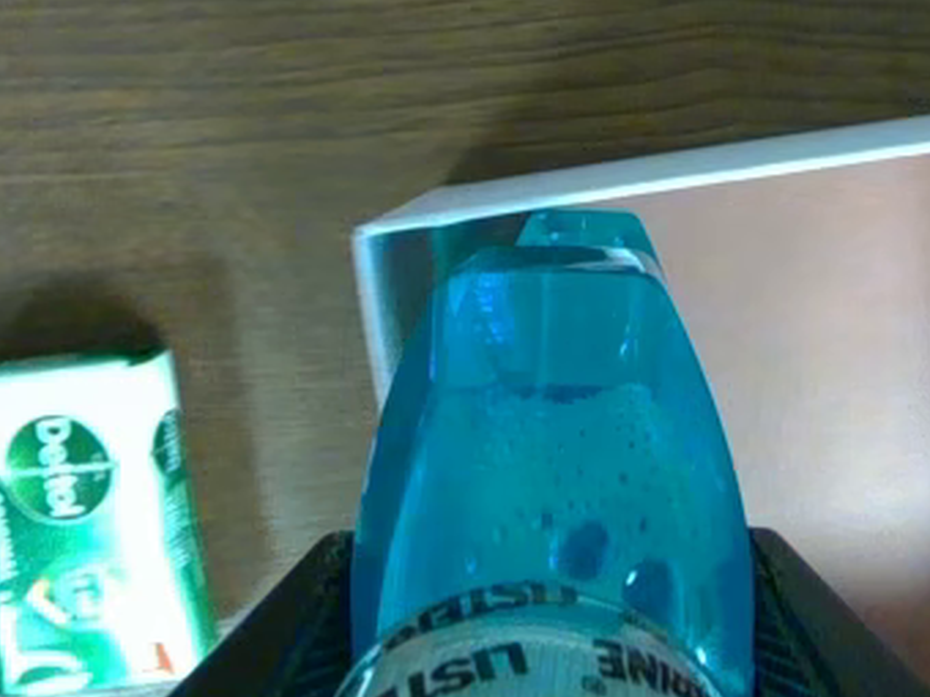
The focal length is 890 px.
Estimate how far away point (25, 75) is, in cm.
23.5
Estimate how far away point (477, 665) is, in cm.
6.2
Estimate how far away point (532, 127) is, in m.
0.234
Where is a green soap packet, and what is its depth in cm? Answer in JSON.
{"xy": [56, 427], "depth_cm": 21.9}
